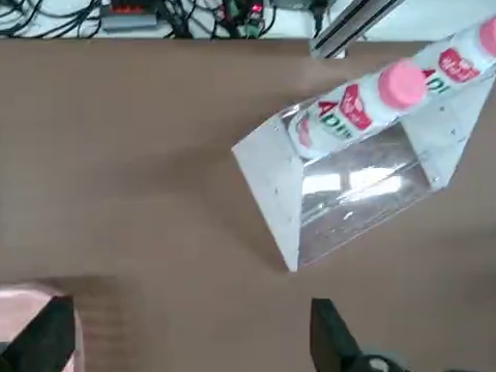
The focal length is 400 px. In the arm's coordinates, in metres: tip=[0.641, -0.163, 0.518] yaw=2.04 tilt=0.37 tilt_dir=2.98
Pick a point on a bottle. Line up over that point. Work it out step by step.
Bottle: at (346, 115)
Going straight down, the gripper lands at: (145, 255)
Error right in the image ≈ 0.182 m
Error up in the image ≈ 0.150 m
Image right, in the arm's axes = (cos(yaw), sin(yaw)) = (cos(2.04), sin(2.04)) = (-0.452, 0.892)
Image up, in the arm's axes = (-sin(yaw), cos(yaw)) = (-0.892, -0.452)
Move = error right × image right + error up × image up = 0.182 × (-0.452, 0.892) + 0.150 × (-0.892, -0.452) = (-0.216, 0.095) m
Goal = tip + move = (0.641, -0.163) + (-0.216, 0.095) = (0.425, -0.068) m
Length of the move = √((-0.216)² + 0.095²) = 0.236 m
Lined up to begin with (within 0.02 m)? 0.236 ≥ 0.02, so no
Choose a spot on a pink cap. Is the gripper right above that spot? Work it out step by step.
Pink cap: at (402, 84)
Going straight down, the gripper lands at: (145, 255)
Error right in the image ≈ 0.201 m
Error up in the image ≈ 0.159 m
Image right, in the arm's axes = (cos(yaw), sin(yaw)) = (cos(2.04), sin(2.04)) = (-0.452, 0.892)
Image up, in the arm's axes = (-sin(yaw), cos(yaw)) = (-0.892, -0.452)
Move = error right × image right + error up × image up = 0.201 × (-0.452, 0.892) + 0.159 × (-0.892, -0.452) = (-0.233, 0.107) m
Goal = tip + move = (0.641, -0.163) + (-0.233, 0.107) = (0.408, -0.056) m
Length of the move = √((-0.233)² + 0.107²) = 0.256 m
Lined up (within 0.02 m)? 0.256 ≥ 0.02, so no
